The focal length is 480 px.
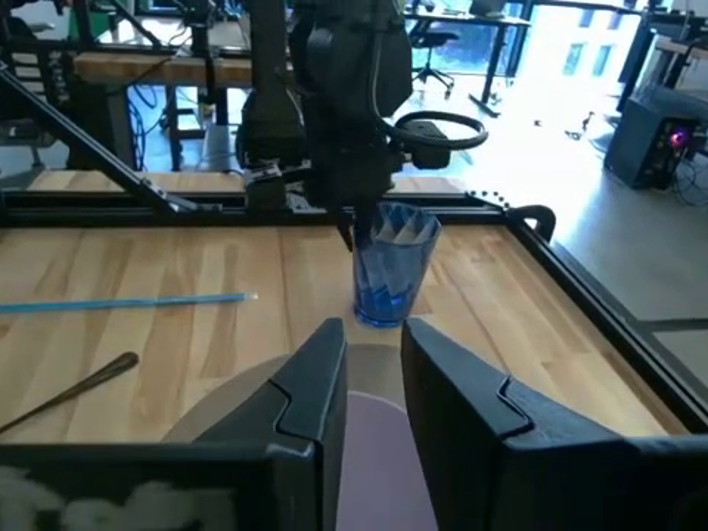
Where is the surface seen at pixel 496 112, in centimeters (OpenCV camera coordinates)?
(129.9, -139.8, 439.8)

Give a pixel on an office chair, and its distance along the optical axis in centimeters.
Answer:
(427,71), 454.1 centimeters

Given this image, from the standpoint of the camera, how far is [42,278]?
53.1cm

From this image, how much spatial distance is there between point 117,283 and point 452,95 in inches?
179.40

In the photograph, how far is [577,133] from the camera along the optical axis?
13.251ft

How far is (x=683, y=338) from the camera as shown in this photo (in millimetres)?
1914

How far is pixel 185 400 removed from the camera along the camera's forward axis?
413 mm

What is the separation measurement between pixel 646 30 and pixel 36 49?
165.87 inches

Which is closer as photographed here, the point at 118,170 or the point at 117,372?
the point at 117,372

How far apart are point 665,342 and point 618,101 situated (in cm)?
328.8

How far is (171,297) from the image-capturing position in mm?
526

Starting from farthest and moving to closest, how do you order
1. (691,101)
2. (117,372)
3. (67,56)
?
(691,101), (67,56), (117,372)

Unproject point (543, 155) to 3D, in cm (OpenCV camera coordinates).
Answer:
(139.8, -81.4, 356.6)

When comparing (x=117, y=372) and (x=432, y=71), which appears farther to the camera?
(x=432, y=71)

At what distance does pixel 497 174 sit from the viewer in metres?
3.182

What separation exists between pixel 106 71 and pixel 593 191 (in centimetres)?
283.9

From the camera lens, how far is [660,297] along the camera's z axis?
7.057 ft

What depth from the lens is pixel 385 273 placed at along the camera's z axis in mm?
480
